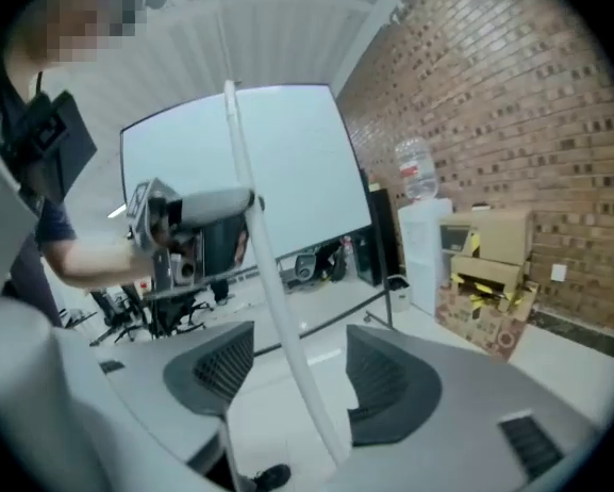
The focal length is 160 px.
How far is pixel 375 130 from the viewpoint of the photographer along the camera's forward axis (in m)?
1.448

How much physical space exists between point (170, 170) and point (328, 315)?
1.643 meters

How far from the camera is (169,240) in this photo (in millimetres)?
148

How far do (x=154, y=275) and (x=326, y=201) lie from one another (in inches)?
28.99

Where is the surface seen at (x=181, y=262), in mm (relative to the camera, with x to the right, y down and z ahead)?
(-143, 20, 154)

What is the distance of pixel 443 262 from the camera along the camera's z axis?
3.058 ft

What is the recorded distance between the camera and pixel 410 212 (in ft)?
3.378

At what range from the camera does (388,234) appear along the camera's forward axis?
1711 millimetres

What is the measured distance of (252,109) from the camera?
619 millimetres

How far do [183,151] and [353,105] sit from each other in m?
1.983

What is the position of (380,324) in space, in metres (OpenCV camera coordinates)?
(0.597, 0.634, 1.174)

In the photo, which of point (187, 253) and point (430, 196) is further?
point (430, 196)

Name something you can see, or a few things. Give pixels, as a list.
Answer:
- handle [278,304]

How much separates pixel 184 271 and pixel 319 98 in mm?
1051

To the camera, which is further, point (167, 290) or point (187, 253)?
point (187, 253)

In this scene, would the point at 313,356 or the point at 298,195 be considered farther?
the point at 313,356

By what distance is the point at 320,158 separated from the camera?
2.457ft

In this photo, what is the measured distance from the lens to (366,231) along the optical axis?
5.422 ft
